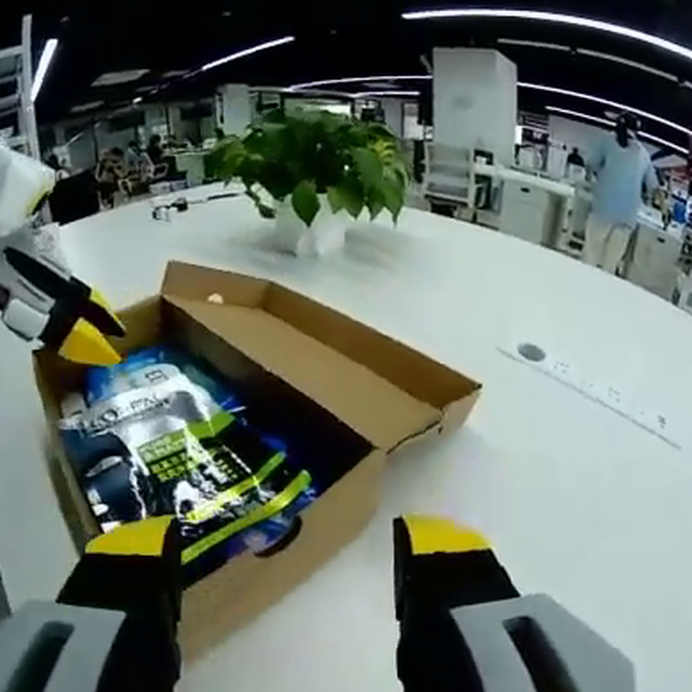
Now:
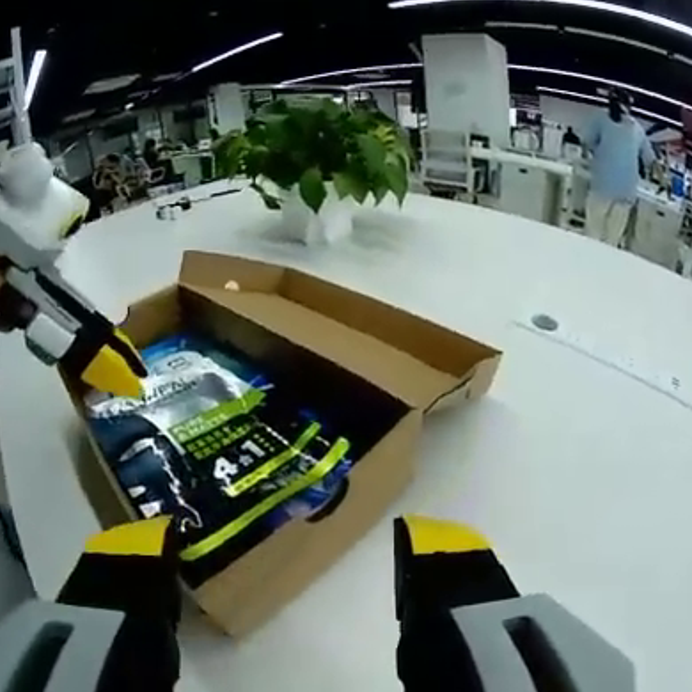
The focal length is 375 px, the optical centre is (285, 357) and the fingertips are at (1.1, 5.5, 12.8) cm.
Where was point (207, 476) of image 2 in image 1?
[168, 499]
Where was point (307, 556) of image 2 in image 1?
[260, 586]
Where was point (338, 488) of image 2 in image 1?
[292, 525]
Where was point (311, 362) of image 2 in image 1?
[282, 389]
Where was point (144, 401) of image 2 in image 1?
[116, 416]
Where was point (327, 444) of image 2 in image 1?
[289, 476]
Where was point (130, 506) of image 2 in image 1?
[92, 524]
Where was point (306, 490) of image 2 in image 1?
[264, 521]
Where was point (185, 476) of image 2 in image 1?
[147, 498]
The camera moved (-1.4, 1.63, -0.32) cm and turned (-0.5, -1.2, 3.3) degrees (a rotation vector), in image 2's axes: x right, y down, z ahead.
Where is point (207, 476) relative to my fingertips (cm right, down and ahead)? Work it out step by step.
Same point in image 1: (168, 499)
Lens distortion: too large to triangulate
Depth ≈ 20.5 cm
Right of the camera ≈ -4.5 cm
Down from the camera ≈ 6.9 cm
From the fingertips = (right, down, depth) - fingertips = (-4.5, 6.9, 20.5) - (1.1, 5.5, 12.8) = (-5.6, 1.4, 7.7) cm
Between the fingers? no
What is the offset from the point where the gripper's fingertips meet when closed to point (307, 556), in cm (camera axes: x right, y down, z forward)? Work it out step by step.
Same point in image 1: (260, 586)
Lens distortion: too large to triangulate
Depth ≈ 17.7 cm
Right of the camera ≈ 1.2 cm
Down from the camera ≈ 10.5 cm
From the fingertips = (right, down, depth) - fingertips = (1.2, 10.5, 17.7) - (1.1, 5.5, 12.8) = (0.1, 5.0, 4.9) cm
Between the fingers? no
